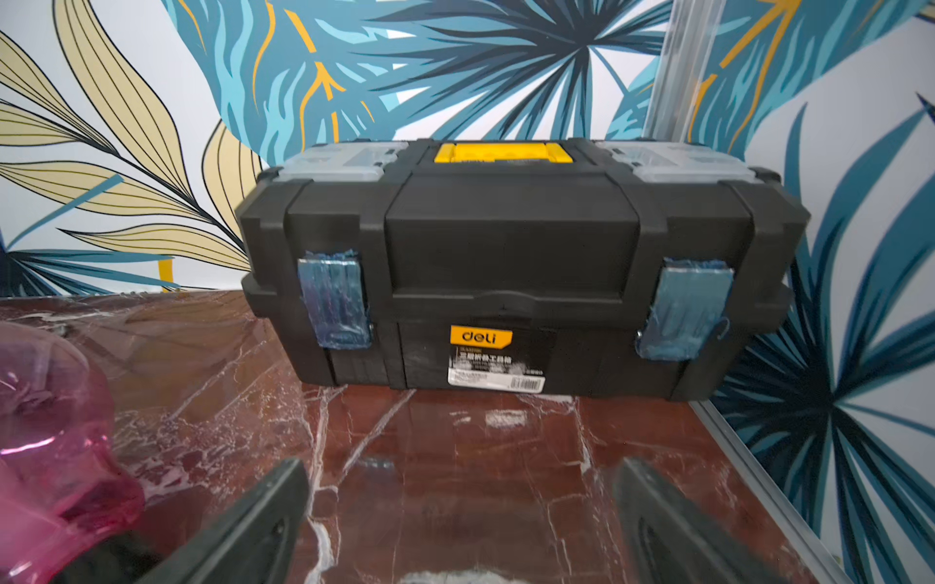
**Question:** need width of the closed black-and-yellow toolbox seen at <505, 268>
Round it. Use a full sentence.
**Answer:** The closed black-and-yellow toolbox seen at <505, 268> is approximately 22 cm in width.

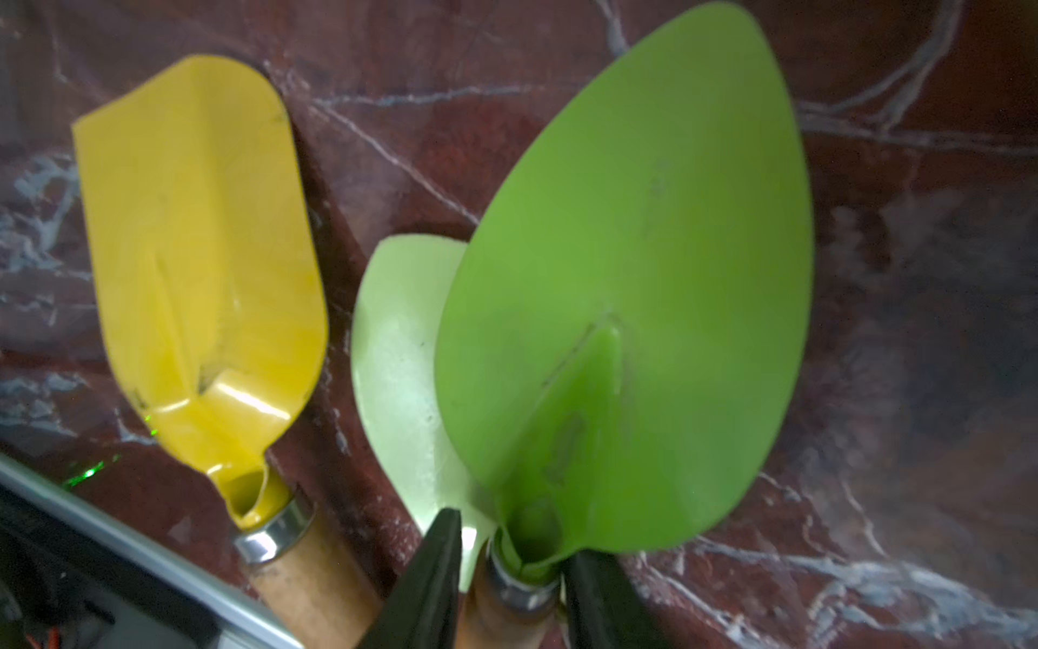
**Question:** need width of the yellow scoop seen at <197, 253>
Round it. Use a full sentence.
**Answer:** The yellow scoop seen at <197, 253> is approximately 6 cm in width.

